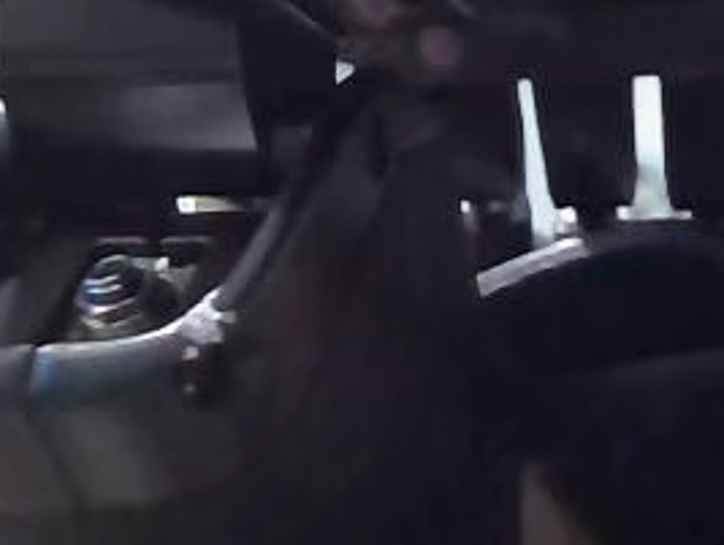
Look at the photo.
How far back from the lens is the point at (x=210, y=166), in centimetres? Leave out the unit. 6.9
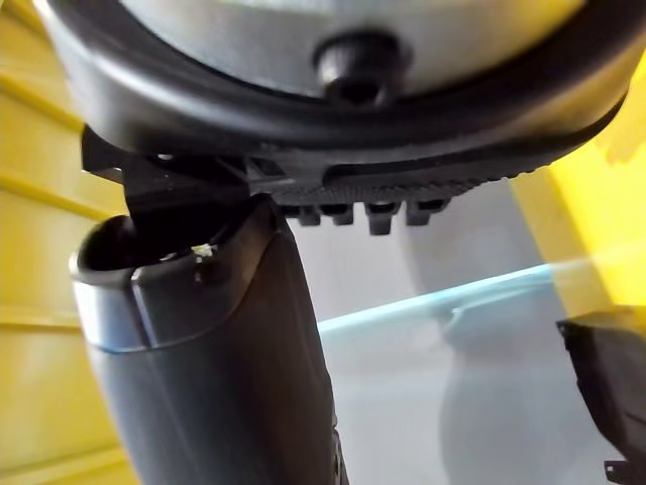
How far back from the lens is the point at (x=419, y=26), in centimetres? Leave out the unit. 4.6
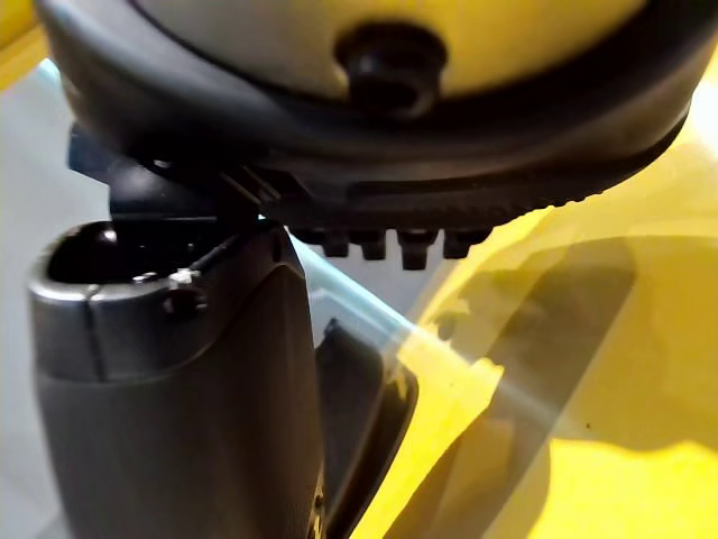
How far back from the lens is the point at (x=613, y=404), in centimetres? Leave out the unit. 9.1
